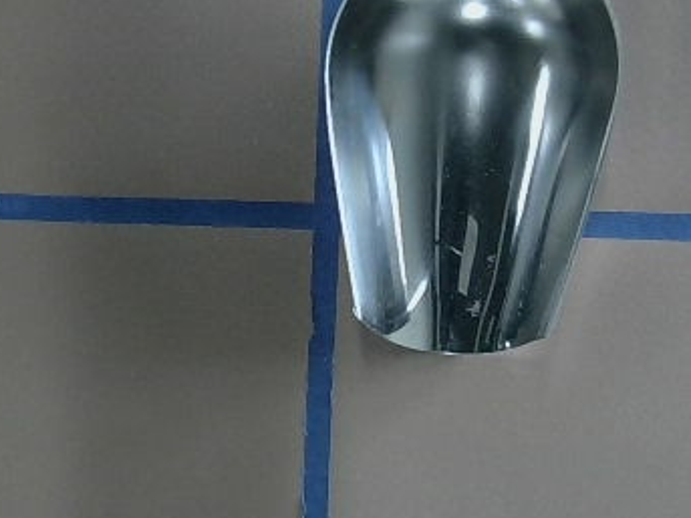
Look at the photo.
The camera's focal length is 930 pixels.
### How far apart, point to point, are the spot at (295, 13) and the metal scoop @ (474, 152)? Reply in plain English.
About 93 millimetres.

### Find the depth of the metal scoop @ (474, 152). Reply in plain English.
About 315 millimetres from the camera.

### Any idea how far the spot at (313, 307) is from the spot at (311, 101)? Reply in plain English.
Roughly 78 millimetres.

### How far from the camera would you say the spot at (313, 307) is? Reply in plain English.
Looks like 352 millimetres.

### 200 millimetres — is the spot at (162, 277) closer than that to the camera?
No.

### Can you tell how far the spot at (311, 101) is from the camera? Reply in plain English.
Estimated at 353 millimetres.

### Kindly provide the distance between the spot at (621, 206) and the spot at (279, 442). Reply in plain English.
Just about 155 millimetres.

